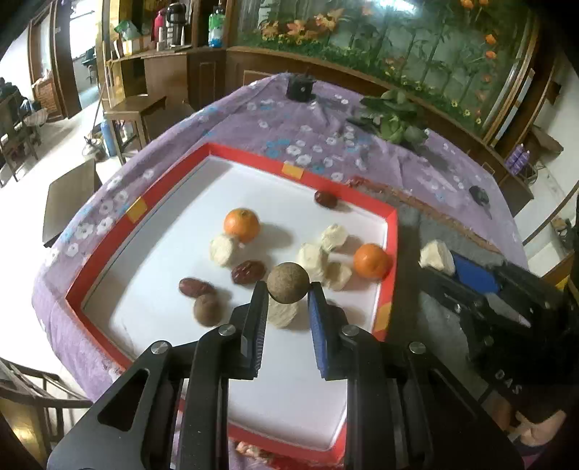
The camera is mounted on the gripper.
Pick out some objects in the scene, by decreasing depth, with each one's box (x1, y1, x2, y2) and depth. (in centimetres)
1. wooden stool: [104, 95, 166, 164]; 91.8 cm
2. small black pot: [286, 74, 316, 102]; 44.0 cm
3. green leafy plant: [348, 90, 427, 146]; 37.9 cm
4. red dried date: [314, 191, 338, 209]; 25.4 cm
5. red dried date: [232, 260, 266, 285]; 18.0 cm
6. red dried date: [178, 278, 216, 298]; 16.4 cm
7. white tray with red border: [67, 144, 397, 463]; 16.2 cm

